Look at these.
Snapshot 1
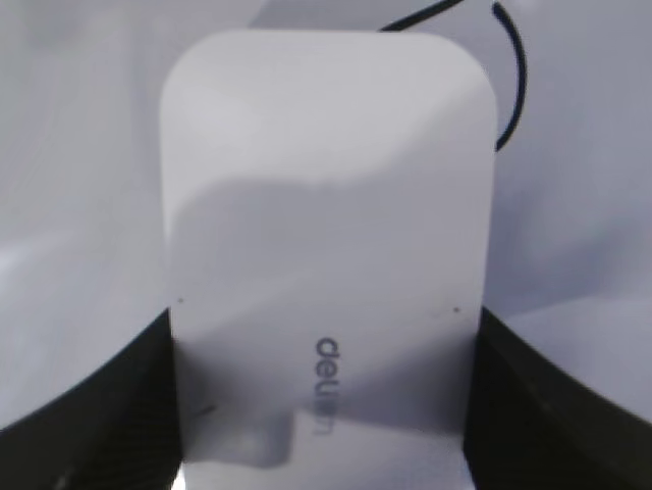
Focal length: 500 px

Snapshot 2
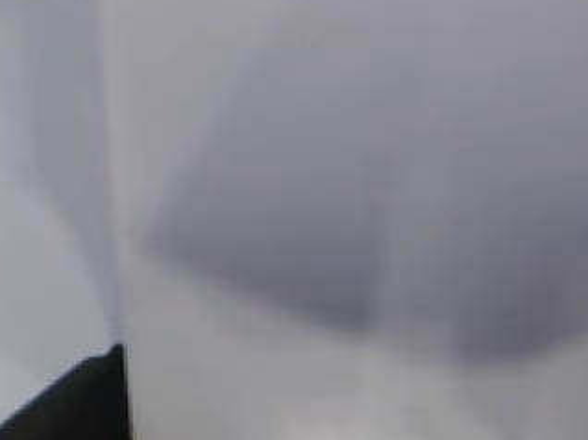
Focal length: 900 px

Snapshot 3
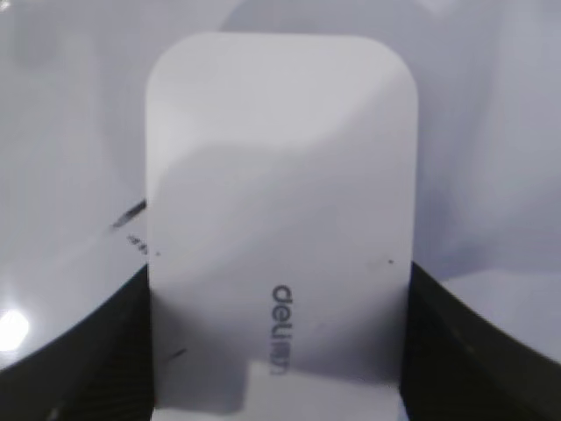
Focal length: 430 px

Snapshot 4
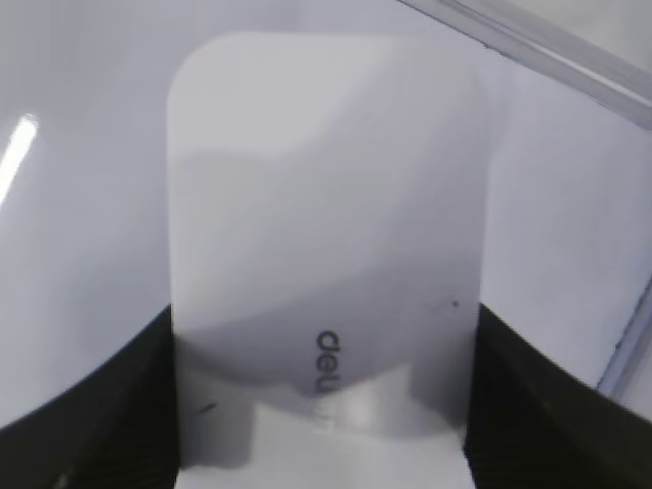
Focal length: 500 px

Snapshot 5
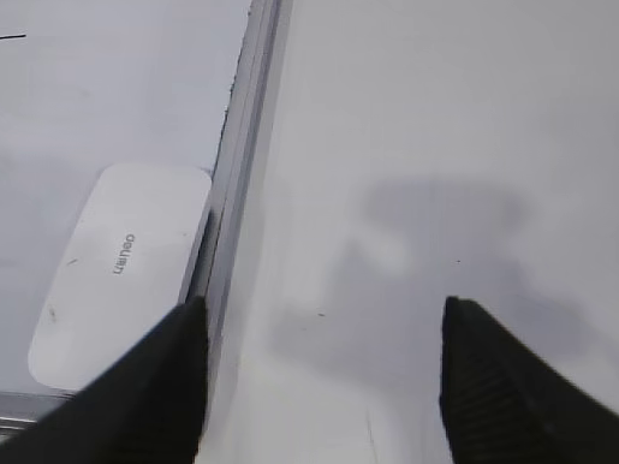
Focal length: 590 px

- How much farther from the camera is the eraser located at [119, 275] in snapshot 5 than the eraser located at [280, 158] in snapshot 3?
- 19.6 cm
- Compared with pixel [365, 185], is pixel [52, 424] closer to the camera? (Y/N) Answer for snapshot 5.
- Y
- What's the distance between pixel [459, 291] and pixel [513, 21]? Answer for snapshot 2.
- 2.8 cm
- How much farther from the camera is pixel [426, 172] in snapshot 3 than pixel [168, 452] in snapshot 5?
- 4.0 cm
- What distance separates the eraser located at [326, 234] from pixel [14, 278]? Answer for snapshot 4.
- 24.2 cm
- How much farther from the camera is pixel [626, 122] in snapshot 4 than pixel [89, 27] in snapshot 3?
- 14.8 cm
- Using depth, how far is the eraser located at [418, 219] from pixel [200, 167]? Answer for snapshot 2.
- 2.2 cm
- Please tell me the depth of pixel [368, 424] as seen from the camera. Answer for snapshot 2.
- 10.0 cm
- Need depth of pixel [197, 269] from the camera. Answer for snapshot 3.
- 10.1 cm
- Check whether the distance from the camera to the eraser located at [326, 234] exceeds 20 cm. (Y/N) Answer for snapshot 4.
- N
